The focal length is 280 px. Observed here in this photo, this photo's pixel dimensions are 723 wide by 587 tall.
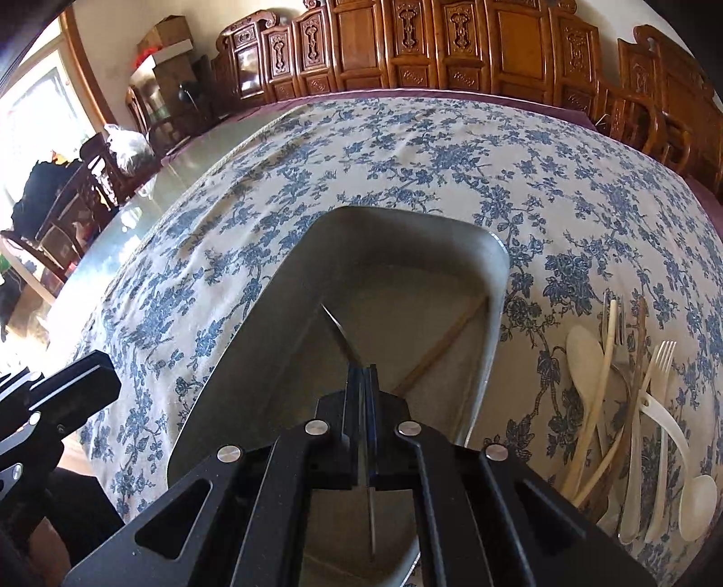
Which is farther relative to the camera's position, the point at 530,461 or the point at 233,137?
the point at 233,137

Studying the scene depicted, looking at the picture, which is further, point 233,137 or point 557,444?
point 233,137

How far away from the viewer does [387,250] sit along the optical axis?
0.19 m

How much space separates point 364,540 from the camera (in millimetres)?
113

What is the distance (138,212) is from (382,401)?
66.4cm

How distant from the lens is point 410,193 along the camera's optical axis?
26.3 cm

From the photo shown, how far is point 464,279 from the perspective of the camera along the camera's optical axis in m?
0.18

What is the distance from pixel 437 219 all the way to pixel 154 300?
0.986 ft

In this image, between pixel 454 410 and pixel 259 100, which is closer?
pixel 454 410

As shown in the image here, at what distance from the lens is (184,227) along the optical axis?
0.33 m

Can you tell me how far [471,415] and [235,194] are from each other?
1.233 feet

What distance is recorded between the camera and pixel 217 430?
0.426 ft

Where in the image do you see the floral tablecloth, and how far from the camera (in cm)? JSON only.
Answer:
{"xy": [407, 157], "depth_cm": 30.8}

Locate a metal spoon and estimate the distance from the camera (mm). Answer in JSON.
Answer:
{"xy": [336, 325], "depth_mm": 191}

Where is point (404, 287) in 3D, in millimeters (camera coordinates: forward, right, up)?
(197, 31, 12)

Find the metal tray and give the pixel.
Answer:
(493, 316)

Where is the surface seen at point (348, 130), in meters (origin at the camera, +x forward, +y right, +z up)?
(0.398, -0.019, 0.290)

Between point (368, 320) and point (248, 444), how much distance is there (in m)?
0.12

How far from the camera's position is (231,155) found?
0.45 m

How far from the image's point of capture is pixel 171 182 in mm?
483
